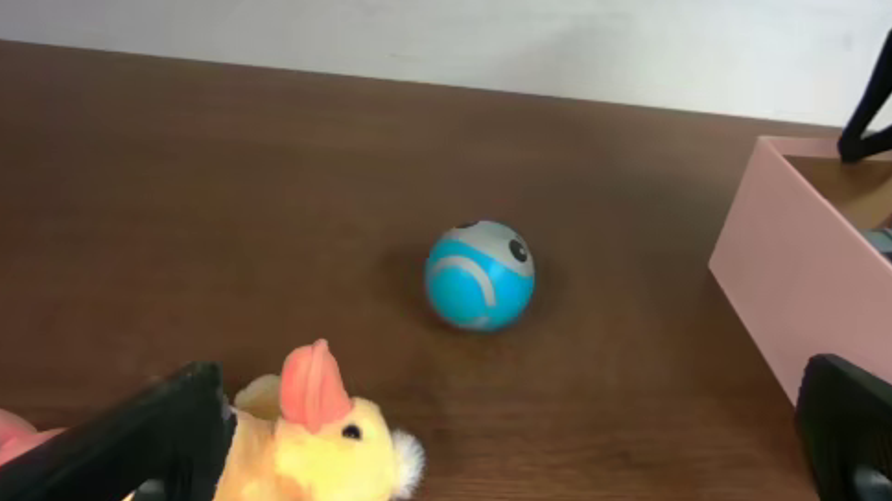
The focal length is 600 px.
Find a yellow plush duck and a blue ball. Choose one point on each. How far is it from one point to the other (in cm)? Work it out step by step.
Yellow plush duck: pixel (319, 455), depth ≈ 20.7 cm
Blue ball: pixel (478, 275), depth ≈ 29.7 cm
Gap across the image ≈ 6.9 cm
Depth gap = 29.7 − 20.7 = 9.0 cm
Distance = √(gap across the image² + depth gap²) = √(6.9² + 9.0²) = 11.3 cm
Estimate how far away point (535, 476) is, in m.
0.26
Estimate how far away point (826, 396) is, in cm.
8.8
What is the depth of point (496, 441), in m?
0.28
